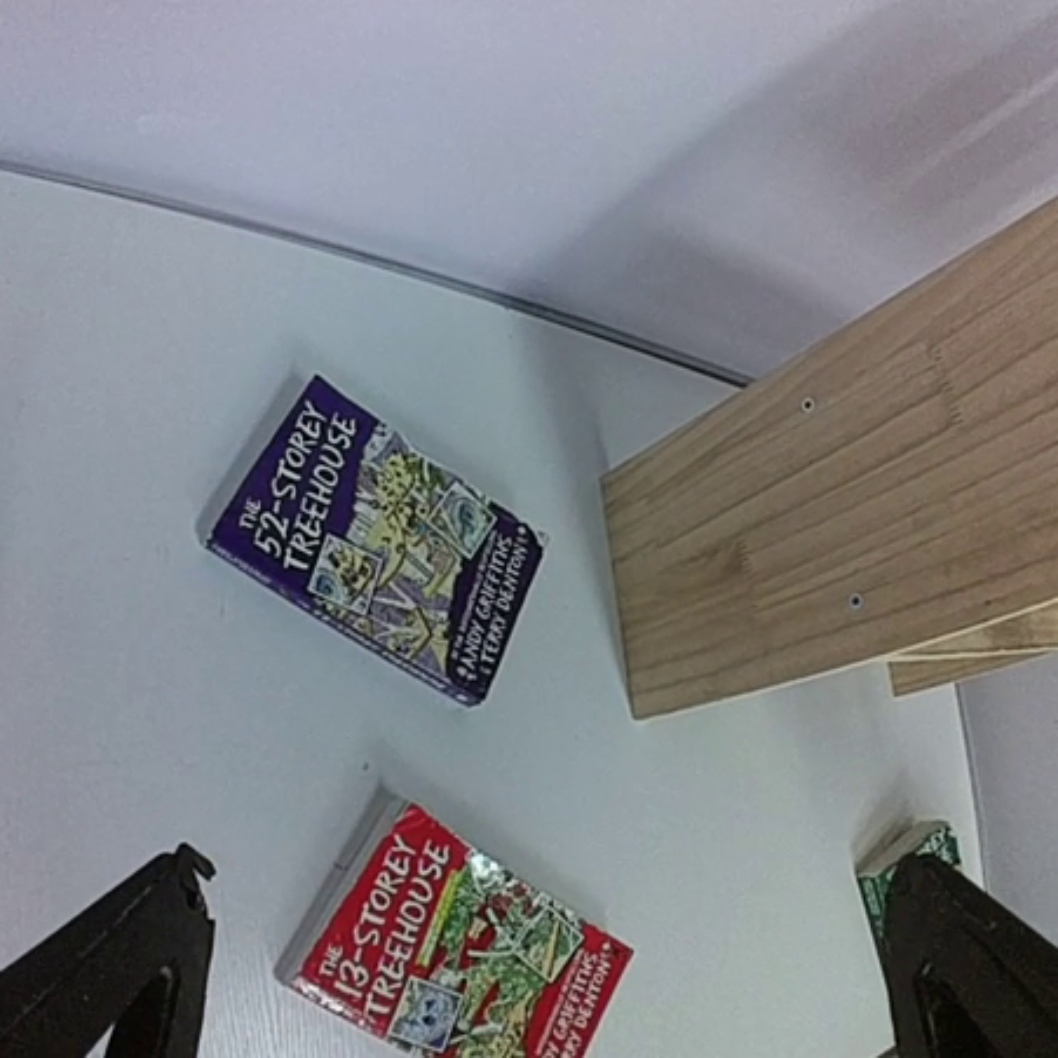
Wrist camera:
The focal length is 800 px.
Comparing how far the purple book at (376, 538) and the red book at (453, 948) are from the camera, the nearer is the red book.
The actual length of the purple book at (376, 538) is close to 195 mm.
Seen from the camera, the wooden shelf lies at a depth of 407 mm.
